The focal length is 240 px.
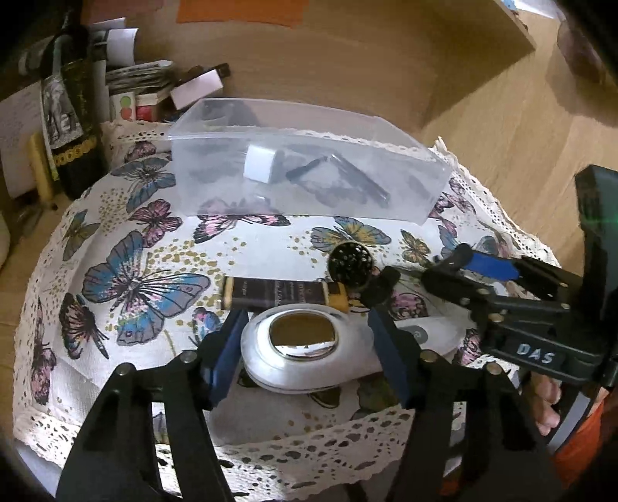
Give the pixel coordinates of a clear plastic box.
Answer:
[386,155]

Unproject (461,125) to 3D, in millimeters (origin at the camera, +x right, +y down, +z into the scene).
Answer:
(299, -245, 349)

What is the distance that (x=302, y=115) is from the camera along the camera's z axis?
28.9 cm

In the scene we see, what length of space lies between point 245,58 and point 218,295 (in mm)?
369

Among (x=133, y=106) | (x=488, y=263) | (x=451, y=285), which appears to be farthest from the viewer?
(x=133, y=106)

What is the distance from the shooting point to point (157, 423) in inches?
2.91

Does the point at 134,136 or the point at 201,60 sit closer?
the point at 134,136

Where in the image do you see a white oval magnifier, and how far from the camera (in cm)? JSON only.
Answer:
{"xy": [301, 348], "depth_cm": 9.1}

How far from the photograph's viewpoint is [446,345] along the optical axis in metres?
0.125

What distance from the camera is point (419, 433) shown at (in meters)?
0.041

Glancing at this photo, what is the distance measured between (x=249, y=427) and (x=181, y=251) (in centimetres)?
12.4

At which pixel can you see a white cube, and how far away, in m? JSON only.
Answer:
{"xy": [260, 166], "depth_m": 0.167}

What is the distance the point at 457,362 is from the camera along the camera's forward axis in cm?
13.1

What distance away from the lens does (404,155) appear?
0.597 feet

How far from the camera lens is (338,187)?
0.646 feet

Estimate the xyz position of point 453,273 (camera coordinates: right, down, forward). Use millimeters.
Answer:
(98, 16, 139)

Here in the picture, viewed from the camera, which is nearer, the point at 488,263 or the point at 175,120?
the point at 488,263

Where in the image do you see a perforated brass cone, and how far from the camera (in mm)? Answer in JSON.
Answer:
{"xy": [350, 261], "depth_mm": 158}

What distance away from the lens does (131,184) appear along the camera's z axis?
19.0cm

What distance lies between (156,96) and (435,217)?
0.385 meters

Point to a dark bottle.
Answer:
[73,116]

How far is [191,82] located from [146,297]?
28.5 cm
